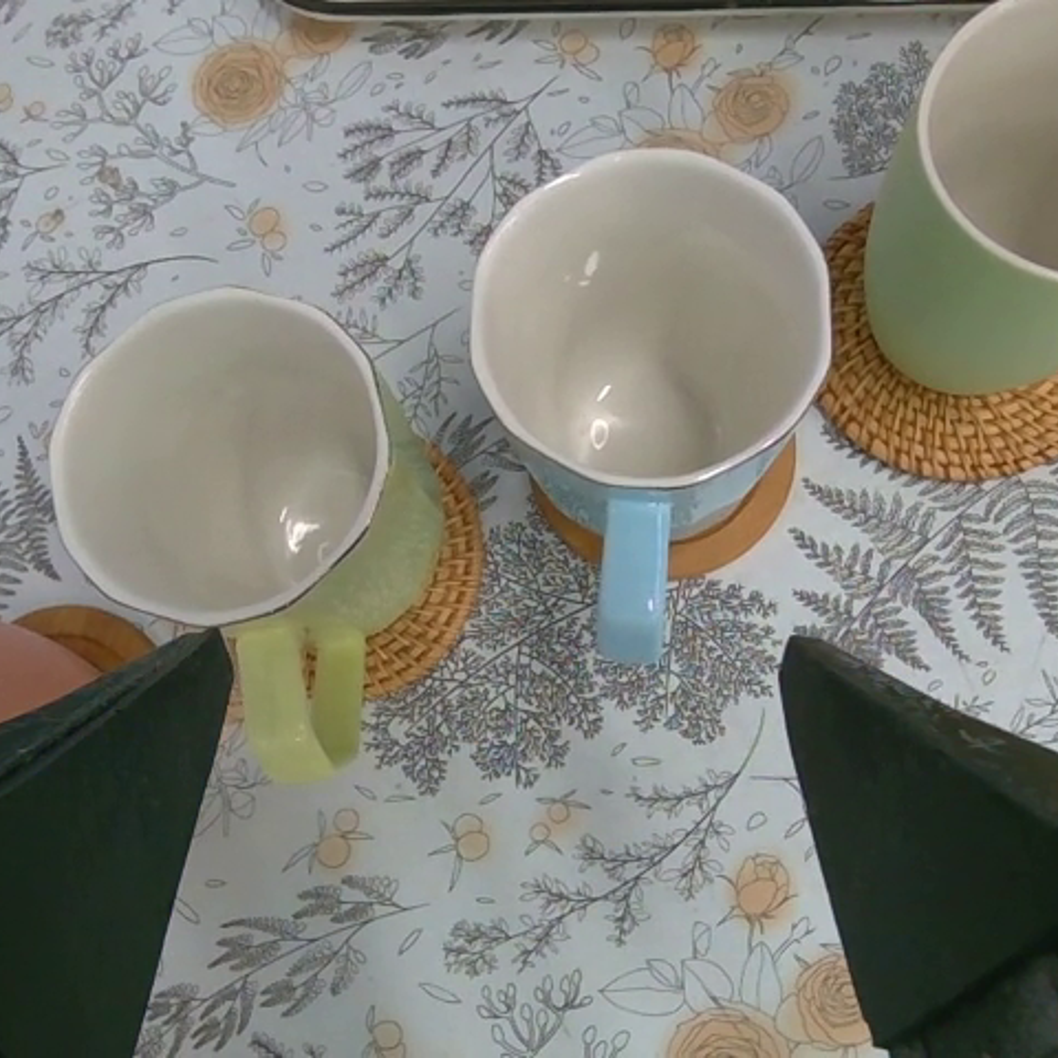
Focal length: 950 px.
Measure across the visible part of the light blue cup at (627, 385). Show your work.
Actual span ≈ 7.9 cm
Edges: (473, 292), (767, 469)
Span in the image = √((767 - 473)² + (469 - 292)²) = 343 px
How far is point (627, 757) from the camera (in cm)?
31.0
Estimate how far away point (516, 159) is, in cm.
35.9
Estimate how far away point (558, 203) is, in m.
0.226
